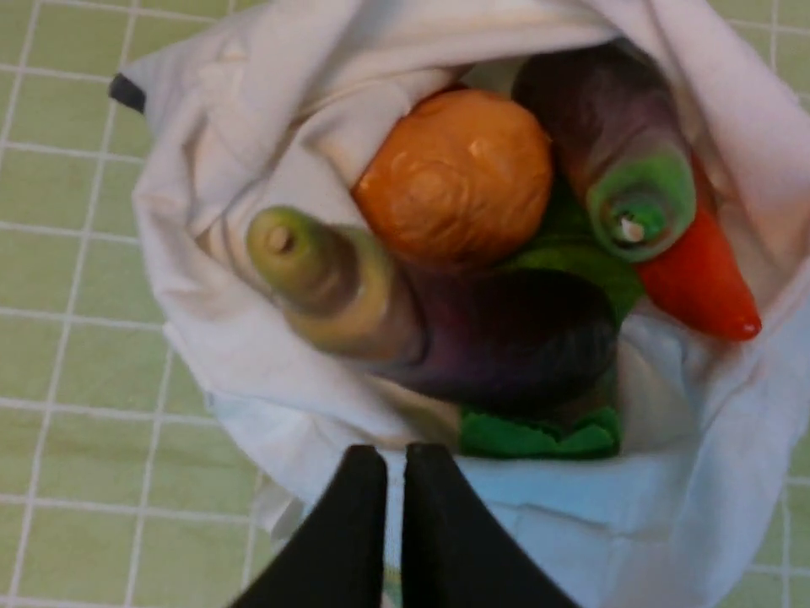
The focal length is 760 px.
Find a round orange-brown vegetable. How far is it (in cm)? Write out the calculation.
Location: (454, 173)
Opposite edges: (389, 134), (535, 230)
Span in the image = √((535 − 389)² + (230 − 134)²) = 175 px
True span ≈ 5.8 cm
Depth = focal length × true span ÷ span in the image = 760 × 5.8 ÷ 175 = 25.2 cm
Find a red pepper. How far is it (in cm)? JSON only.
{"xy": [699, 279], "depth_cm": 21.2}
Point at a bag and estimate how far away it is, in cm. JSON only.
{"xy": [723, 506], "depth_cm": 22.4}
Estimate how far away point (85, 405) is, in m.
0.355
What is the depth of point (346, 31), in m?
0.234
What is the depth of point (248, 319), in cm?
23.2
